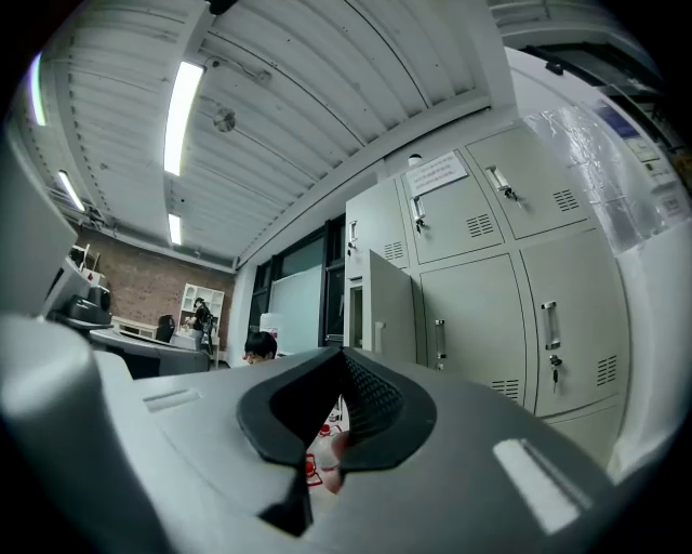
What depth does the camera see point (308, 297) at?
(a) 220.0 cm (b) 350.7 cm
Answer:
(a)
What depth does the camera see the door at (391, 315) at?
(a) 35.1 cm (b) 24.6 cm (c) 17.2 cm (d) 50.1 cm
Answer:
(a)
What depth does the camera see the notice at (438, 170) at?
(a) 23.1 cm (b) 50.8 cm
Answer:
(b)
